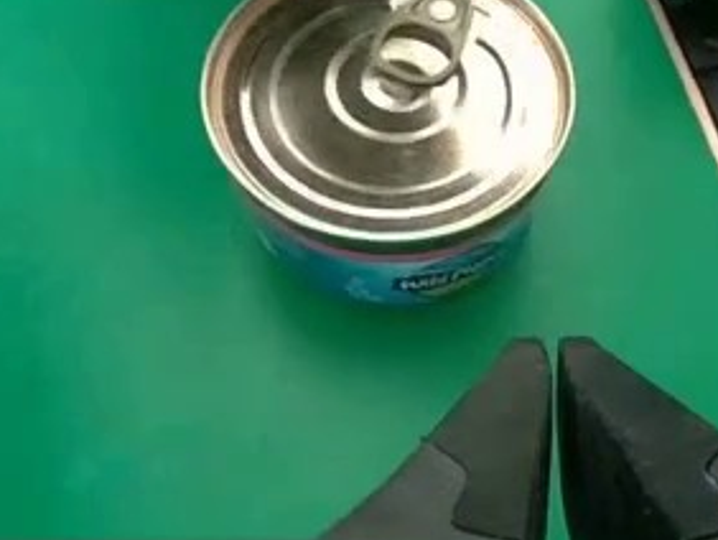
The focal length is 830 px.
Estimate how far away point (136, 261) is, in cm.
20.8
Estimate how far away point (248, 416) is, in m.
0.192
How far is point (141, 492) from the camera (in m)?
0.181
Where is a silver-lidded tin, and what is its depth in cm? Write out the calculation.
Pixel: (388, 70)
Endpoints: (211, 44), (539, 186)
Span in pixels = √((539 − 211)² + (186 − 44)²) = 357 px
True span ≈ 8.0 cm
Distance = focal length × true span / span in pixels = 830 × 8.0 / 357 = 18.6 cm
